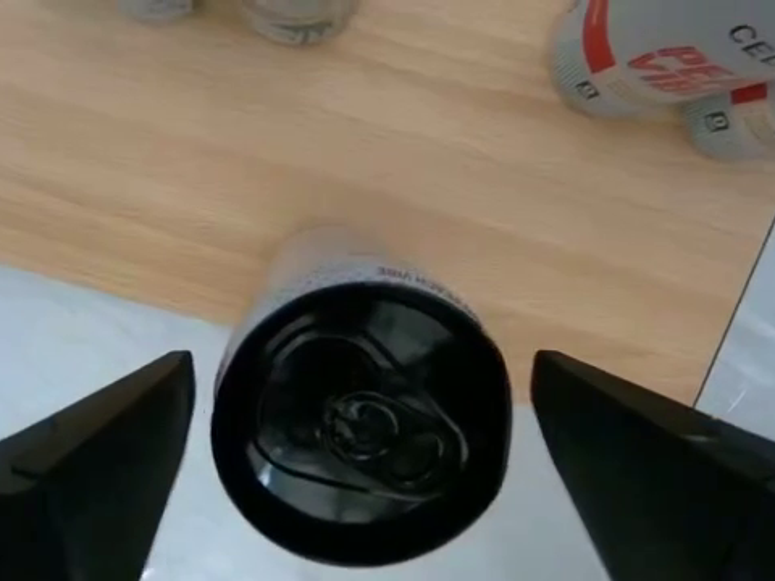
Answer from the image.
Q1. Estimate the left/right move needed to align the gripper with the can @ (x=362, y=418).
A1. left 0.3 cm

